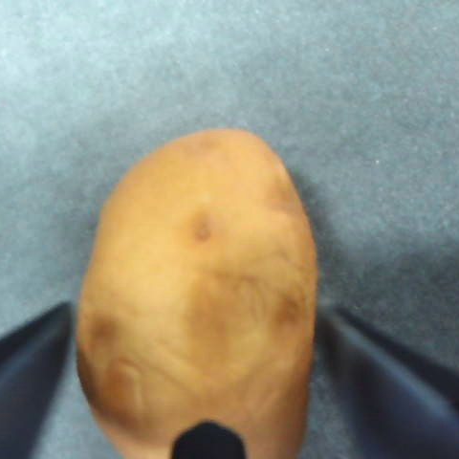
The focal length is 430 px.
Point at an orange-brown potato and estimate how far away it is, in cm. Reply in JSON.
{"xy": [195, 286], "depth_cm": 8.7}
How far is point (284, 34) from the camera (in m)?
0.15
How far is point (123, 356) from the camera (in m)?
0.09
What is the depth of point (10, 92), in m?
0.16
